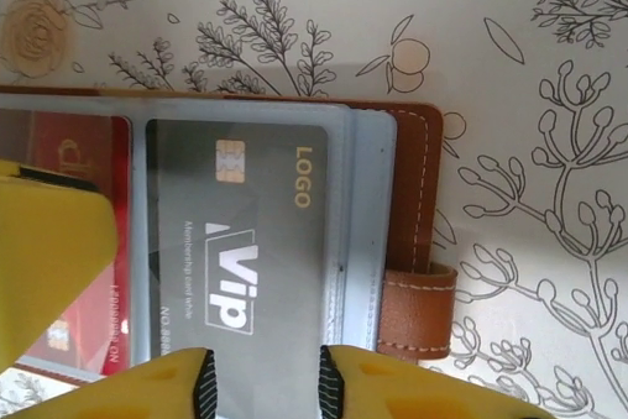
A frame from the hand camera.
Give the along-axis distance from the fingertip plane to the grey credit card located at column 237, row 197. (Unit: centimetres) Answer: Approx. 4.8 cm.
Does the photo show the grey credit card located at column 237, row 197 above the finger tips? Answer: Yes.
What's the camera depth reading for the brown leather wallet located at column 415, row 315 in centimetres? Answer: Approx. 11.8 cm.
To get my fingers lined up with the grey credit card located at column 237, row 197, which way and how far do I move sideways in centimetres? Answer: 0.7 cm left.
